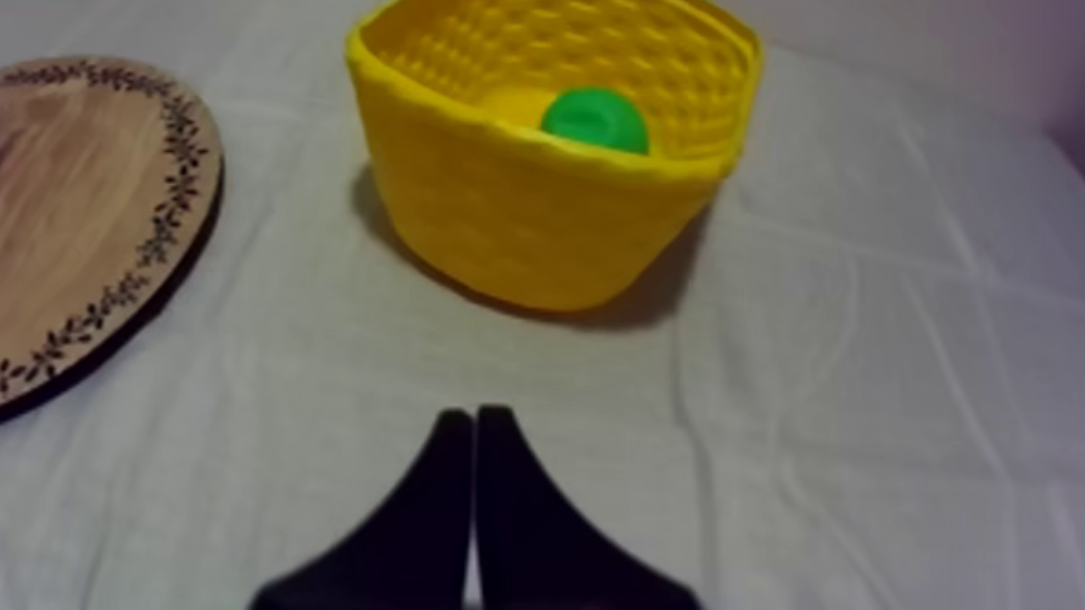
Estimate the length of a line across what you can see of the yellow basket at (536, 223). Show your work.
Actual size ≈ 16.9 cm
Edge pixels: (348, 37), (711, 198)
Size in pixels = √((711 − 348)² + (198 − 37)²) = 397 px
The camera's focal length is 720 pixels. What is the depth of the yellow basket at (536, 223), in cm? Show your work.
Distance from the camera = focal length × actual size ÷ size in pixels = 720 × 16.9 ÷ 397 = 30.6 cm
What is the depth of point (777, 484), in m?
0.296
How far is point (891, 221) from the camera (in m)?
0.455
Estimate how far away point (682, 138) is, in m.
0.433
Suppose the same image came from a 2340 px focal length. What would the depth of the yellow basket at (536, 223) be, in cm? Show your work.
Distance from the camera = focal length × actual size ÷ size in pixels = 2340 × 16.9 ÷ 397 = 99.6 cm
